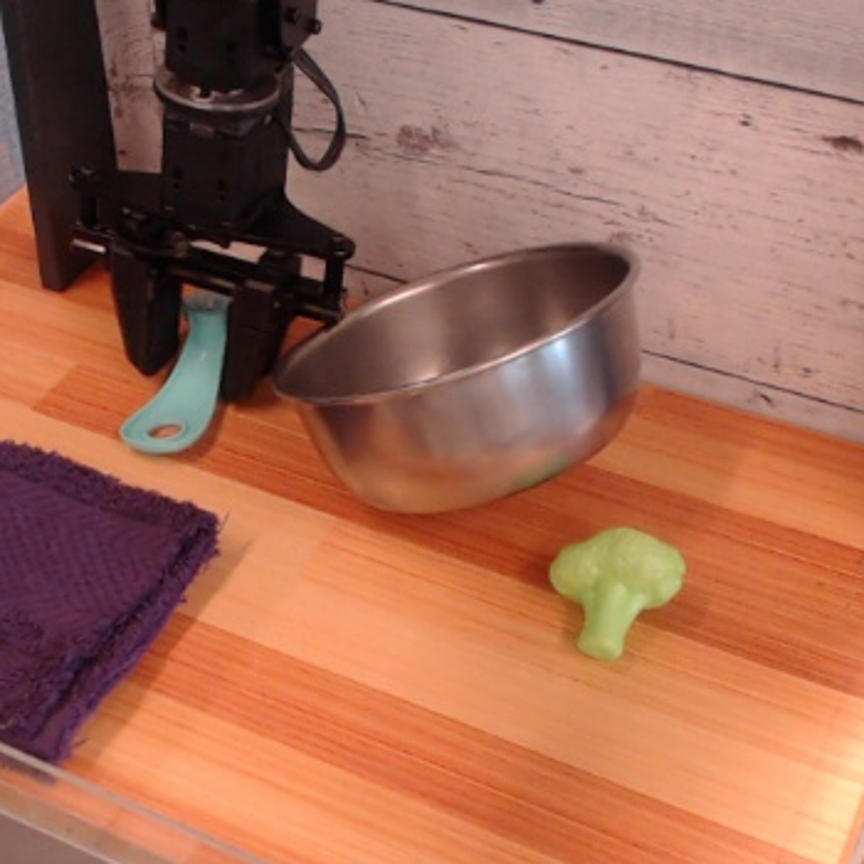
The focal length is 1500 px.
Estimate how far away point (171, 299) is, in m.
0.55
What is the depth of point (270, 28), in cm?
46.3
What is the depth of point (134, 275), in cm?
51.5
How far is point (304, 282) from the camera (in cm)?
51.2
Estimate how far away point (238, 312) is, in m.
0.51
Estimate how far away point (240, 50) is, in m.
0.46
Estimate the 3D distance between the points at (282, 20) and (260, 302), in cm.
9.2
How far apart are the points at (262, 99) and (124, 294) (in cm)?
8.9
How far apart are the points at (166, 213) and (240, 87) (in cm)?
5.4
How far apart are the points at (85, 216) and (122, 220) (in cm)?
1.6
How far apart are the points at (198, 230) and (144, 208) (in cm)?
2.2
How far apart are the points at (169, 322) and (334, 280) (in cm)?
7.9
